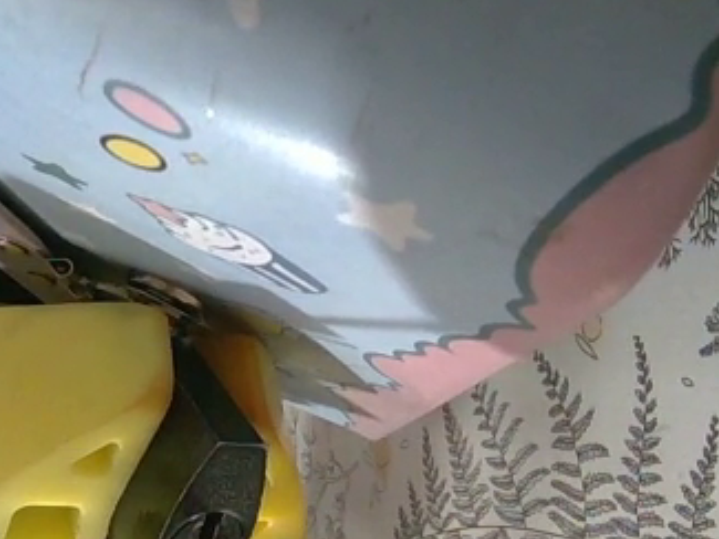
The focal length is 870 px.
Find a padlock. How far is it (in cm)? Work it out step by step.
Location: (191, 502)
Opposite edges: (134, 472), (258, 514)
Size in the image = √((258 - 134)² + (514 - 472)²) = 131 px
Actual size ≈ 1.8 cm
Depth = focal length × actual size / size in the image = 870 × 1.8 / 131 = 12.0 cm
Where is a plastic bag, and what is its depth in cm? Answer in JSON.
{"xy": [337, 89], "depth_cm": 5.5}
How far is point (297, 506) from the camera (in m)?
0.13
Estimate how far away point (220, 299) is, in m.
0.10
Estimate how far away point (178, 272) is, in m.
0.10
